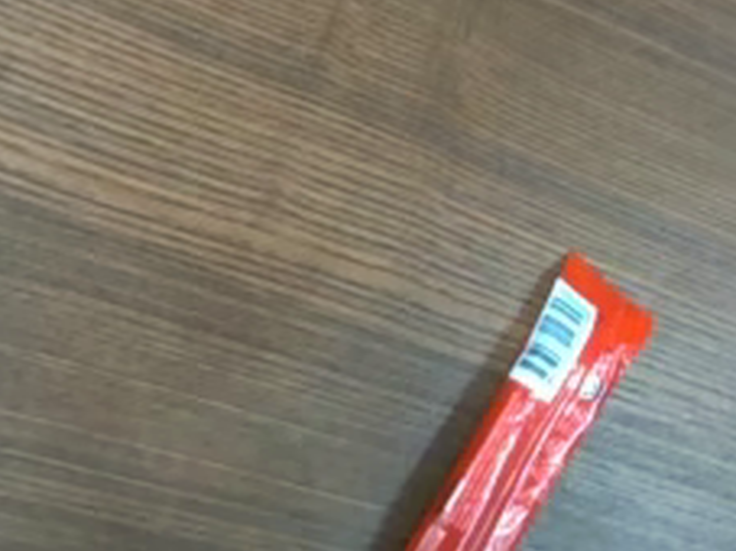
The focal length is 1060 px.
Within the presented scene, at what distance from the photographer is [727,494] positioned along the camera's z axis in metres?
0.344

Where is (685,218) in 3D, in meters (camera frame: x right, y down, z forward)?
(0.098, -0.018, 0.331)

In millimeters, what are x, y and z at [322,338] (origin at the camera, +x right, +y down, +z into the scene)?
(-13, 16, 287)

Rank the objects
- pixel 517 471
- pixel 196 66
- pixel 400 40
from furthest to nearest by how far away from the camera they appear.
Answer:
pixel 517 471 > pixel 400 40 > pixel 196 66

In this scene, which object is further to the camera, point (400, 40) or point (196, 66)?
point (400, 40)

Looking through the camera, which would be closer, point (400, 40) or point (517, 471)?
point (400, 40)

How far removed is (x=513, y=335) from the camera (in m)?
0.310

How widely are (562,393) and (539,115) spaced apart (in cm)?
8.1

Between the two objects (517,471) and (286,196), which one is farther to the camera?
(517,471)

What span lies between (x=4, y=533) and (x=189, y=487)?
4.6 centimetres

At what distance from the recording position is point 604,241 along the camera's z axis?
12.60 inches

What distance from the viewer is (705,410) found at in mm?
339

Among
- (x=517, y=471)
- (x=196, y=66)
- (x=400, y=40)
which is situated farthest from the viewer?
(x=517, y=471)

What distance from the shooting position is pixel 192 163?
269 millimetres

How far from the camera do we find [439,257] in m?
0.299

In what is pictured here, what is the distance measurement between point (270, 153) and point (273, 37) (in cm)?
3.1

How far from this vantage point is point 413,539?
0.987 feet

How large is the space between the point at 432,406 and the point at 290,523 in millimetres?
50

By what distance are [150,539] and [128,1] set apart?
0.447ft

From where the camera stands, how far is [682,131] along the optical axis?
0.329 metres

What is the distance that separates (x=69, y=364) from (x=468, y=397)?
0.112 meters

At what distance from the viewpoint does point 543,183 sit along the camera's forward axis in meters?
0.310

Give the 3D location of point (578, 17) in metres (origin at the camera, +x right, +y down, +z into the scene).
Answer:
(0.062, -0.077, 0.312)
